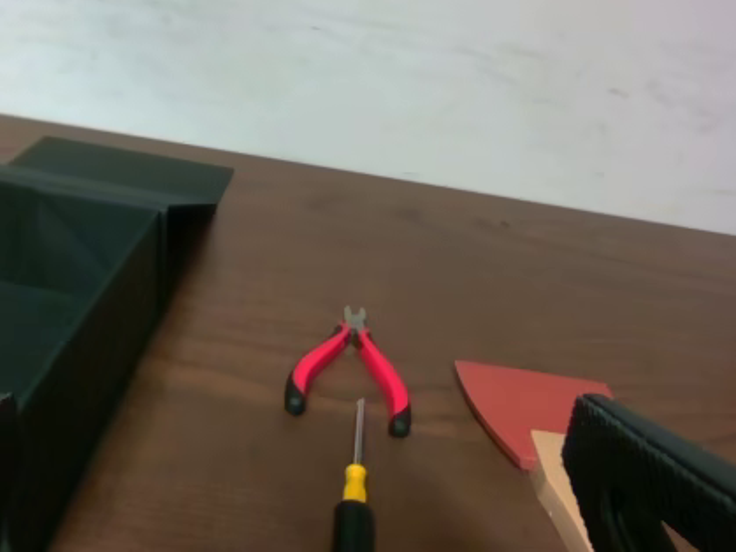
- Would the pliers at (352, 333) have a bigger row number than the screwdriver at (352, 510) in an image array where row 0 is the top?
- no
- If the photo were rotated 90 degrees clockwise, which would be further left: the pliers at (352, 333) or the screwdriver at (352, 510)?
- the screwdriver
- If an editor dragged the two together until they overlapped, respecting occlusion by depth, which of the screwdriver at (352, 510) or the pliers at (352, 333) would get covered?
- the pliers
